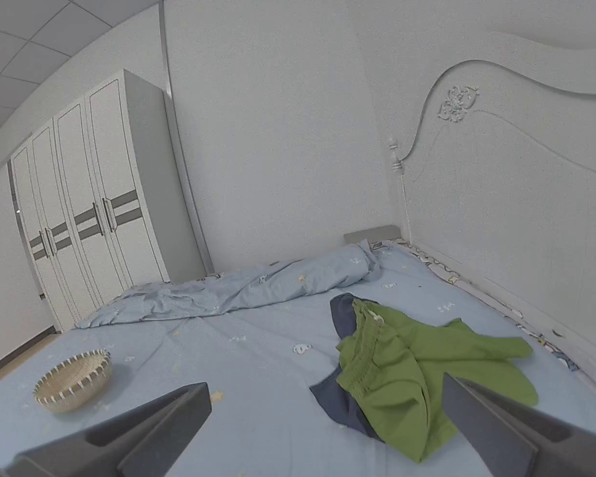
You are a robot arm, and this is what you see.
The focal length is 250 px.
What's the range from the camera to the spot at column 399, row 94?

1020 mm

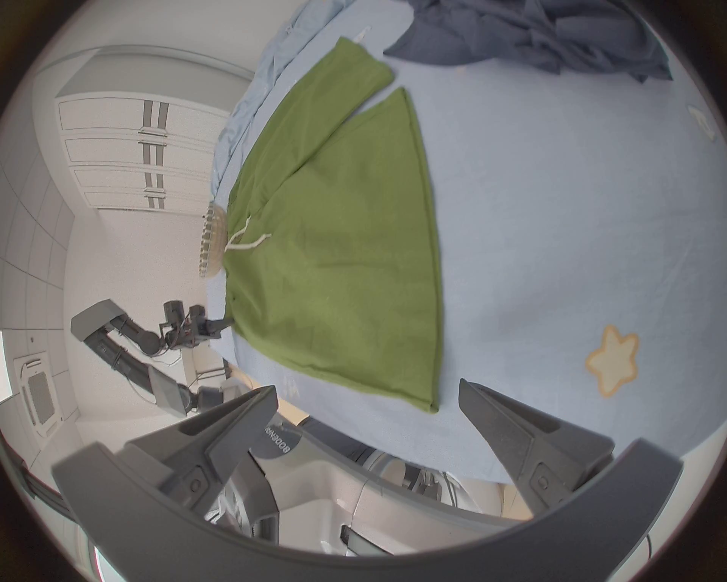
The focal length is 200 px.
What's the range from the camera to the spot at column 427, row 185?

123 mm

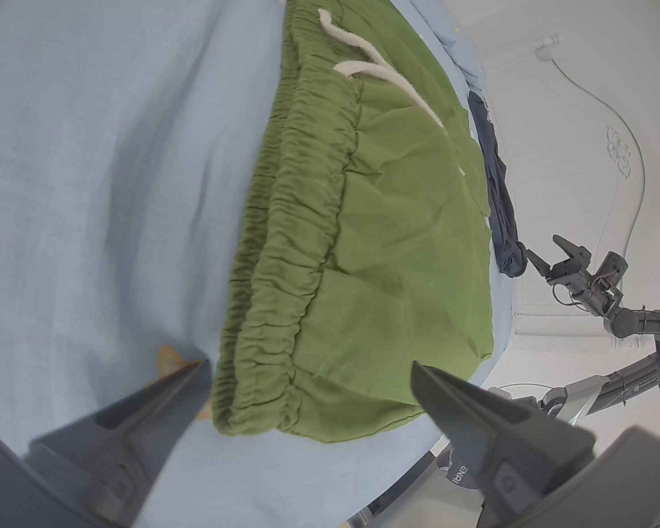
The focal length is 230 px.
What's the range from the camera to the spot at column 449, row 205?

138 mm

